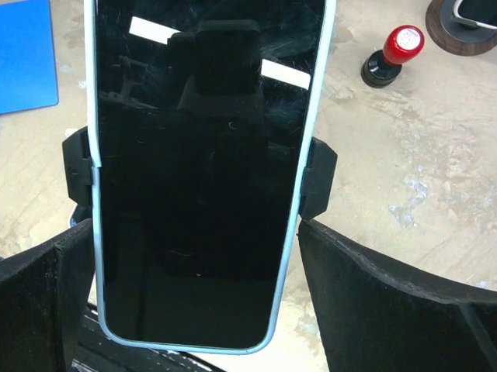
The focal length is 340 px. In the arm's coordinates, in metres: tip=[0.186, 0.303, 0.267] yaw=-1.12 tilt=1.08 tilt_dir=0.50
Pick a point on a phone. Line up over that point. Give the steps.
Phone: pixel (205, 171)
Where the gripper would land: (199, 226)
Offset right in the picture ≈ 0.006 m
Offset up in the picture ≈ 0.016 m
Picture right, in the arm's axes = (cos(yaw), sin(yaw)) = (cos(-1.12), sin(-1.12)) = (0.436, -0.900)
Picture up, in the arm's axes = (-sin(yaw), cos(yaw)) = (0.900, 0.436)
Move = offset right * picture right + offset up * picture up = 0.006 * (0.436, -0.900) + 0.016 * (0.900, 0.436) = (0.017, 0.002) m
Goal = tip + move = (0.186, 0.303) + (0.017, 0.002) = (0.203, 0.305) m
Distance to move = sqrt(0.017^2 + 0.002^2) = 0.017 m
Lined up before the move (within 0.02 m)? 0.017 < 0.02, so yes
